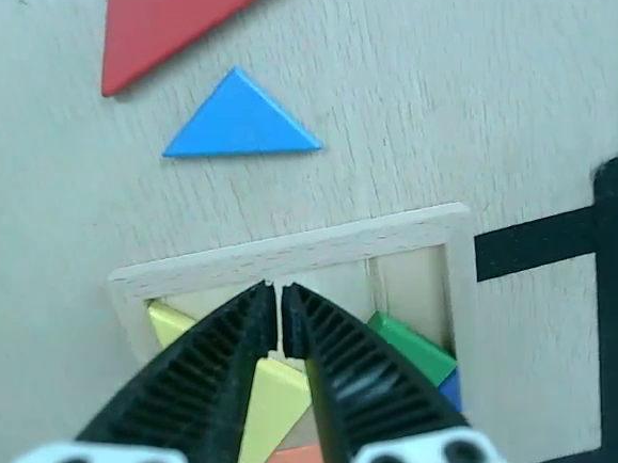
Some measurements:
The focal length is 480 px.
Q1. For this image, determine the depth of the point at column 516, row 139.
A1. 16.3 centimeters

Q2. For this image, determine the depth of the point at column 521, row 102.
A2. 15.9 centimeters

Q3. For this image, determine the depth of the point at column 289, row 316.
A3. 12.0 centimeters

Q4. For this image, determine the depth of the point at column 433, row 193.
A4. 16.6 centimeters

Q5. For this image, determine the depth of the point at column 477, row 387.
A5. 19.3 centimeters

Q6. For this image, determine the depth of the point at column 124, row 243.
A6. 16.3 centimeters

